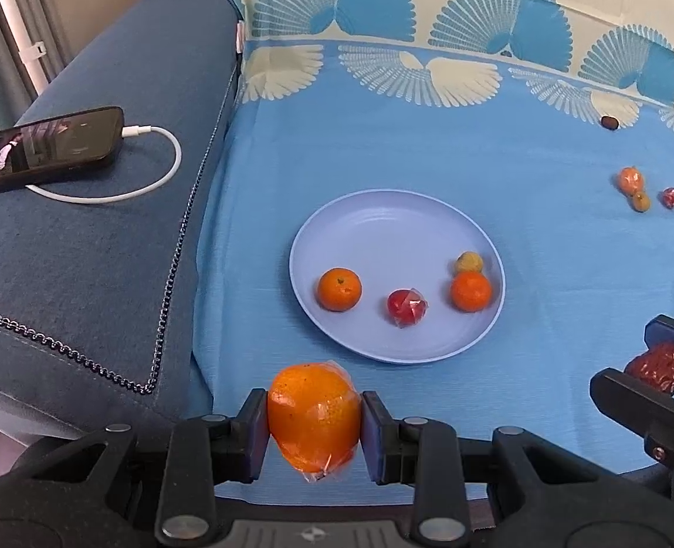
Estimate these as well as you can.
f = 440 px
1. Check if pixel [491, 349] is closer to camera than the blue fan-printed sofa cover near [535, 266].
Yes
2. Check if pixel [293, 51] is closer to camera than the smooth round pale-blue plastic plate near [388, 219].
No
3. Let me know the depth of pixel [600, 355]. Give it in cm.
36 cm
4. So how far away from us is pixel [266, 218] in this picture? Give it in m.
0.45 m
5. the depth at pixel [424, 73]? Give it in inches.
26 in
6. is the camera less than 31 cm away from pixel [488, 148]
No
